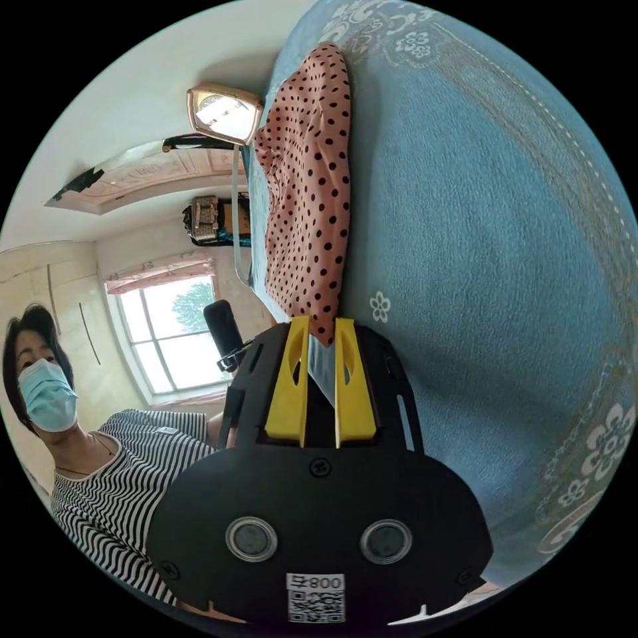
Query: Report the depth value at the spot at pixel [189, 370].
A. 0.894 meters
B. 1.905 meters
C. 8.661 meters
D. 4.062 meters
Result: D.
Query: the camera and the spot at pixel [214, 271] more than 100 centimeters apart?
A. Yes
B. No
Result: A.
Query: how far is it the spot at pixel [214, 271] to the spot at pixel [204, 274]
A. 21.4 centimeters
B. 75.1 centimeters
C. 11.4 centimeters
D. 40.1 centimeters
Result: A.
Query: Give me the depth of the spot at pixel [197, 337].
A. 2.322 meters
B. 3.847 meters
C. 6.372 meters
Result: B.
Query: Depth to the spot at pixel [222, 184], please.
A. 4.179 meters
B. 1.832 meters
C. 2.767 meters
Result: B.
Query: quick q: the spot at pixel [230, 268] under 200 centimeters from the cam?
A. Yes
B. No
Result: B.
